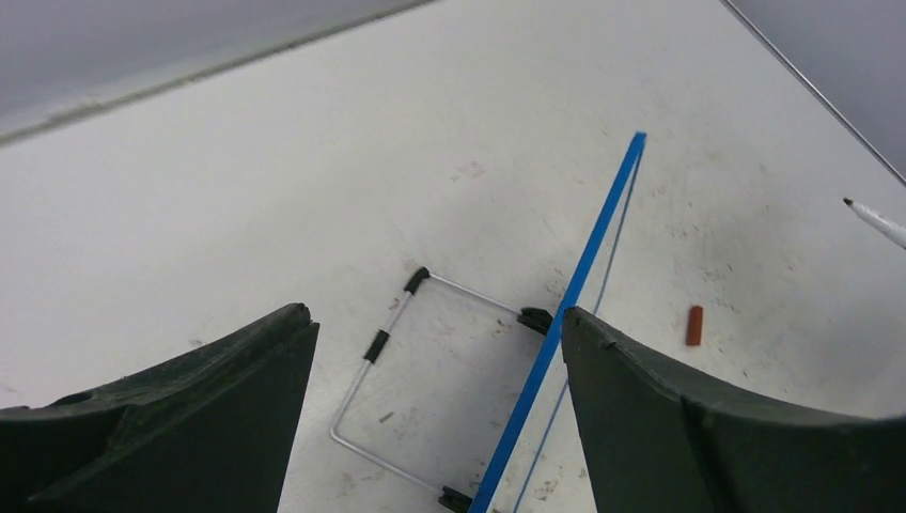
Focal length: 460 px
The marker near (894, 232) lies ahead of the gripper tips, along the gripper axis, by 115 mm.
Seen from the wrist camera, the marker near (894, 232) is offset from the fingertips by 278 mm to the right.
